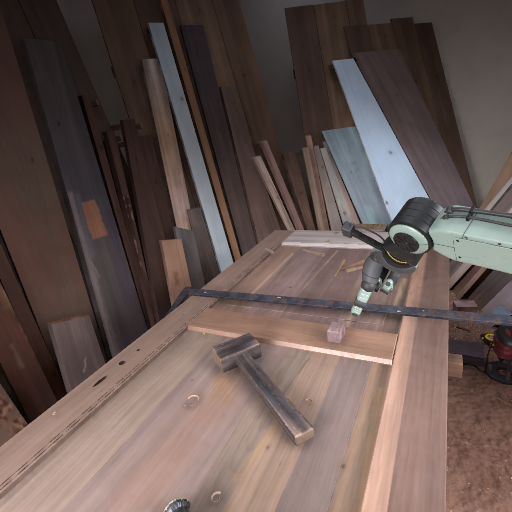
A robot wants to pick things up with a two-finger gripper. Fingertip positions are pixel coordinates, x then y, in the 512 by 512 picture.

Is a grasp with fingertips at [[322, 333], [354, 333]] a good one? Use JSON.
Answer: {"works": true}

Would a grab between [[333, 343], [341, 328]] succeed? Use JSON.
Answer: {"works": true}

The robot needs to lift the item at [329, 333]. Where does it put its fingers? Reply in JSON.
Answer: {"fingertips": [[324, 333], [350, 338]]}

